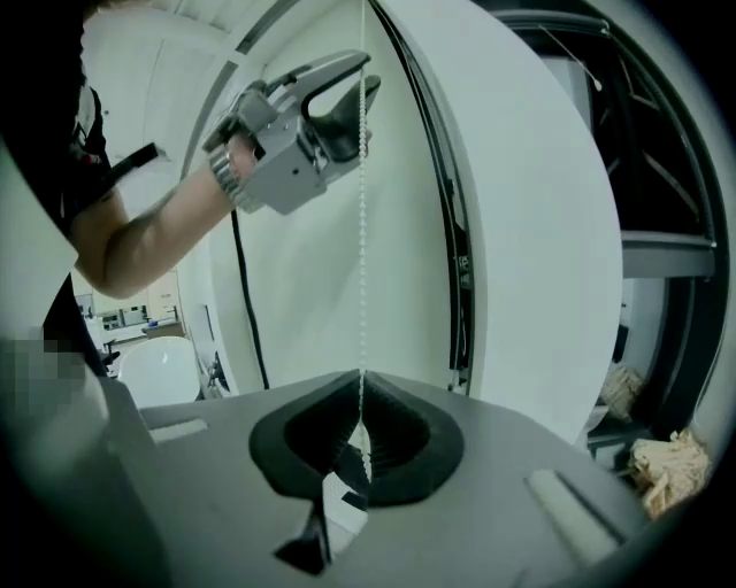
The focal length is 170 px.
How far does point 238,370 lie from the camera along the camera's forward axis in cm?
54.8

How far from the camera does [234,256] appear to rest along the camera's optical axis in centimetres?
56.3

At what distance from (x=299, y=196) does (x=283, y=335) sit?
376 millimetres

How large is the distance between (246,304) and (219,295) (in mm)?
108

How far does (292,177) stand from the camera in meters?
0.138

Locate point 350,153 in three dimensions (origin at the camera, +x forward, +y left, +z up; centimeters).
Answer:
(15.0, 1.8, 13.8)

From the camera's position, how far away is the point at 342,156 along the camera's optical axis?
0.150 m

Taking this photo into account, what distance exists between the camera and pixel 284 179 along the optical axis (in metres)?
0.137

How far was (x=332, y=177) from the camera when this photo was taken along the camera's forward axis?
165mm

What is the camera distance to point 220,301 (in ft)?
1.697

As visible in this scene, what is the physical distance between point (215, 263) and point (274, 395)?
68.6cm

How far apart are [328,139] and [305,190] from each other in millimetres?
56

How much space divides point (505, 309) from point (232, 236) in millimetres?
791

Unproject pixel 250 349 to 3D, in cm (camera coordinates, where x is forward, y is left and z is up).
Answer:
(59.8, 47.0, -24.6)

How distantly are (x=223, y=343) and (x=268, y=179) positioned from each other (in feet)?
2.154

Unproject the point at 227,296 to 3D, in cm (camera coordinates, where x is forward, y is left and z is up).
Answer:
(54.0, 51.9, -3.1)

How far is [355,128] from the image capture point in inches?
5.43

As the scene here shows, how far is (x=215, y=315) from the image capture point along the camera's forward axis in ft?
1.690
